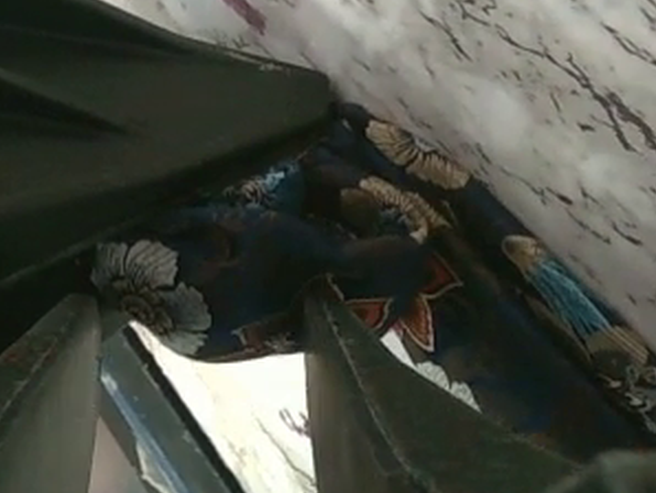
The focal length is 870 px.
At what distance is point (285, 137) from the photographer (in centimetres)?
14.8

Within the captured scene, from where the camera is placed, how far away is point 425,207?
0.15 metres

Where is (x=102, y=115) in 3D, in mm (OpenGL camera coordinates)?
(-36, 21, -135)

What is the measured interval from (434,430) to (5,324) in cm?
9.0

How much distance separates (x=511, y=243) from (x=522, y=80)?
2.7 centimetres

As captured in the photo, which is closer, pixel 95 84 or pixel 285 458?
pixel 95 84

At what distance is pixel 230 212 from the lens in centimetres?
14.5

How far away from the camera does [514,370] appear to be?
0.465 feet

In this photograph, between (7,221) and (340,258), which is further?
(340,258)

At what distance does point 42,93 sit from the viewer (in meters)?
0.13

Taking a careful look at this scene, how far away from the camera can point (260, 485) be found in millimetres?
311

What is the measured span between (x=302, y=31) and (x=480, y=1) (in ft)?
0.15

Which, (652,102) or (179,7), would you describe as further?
(179,7)

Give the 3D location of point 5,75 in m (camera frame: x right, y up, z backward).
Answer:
(-0.051, 0.027, -0.132)

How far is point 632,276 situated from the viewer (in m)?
0.13

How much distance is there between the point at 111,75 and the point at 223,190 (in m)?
0.03

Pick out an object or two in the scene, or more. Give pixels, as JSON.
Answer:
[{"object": "floral tie", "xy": [278, 249]}]

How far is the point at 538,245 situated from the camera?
137mm
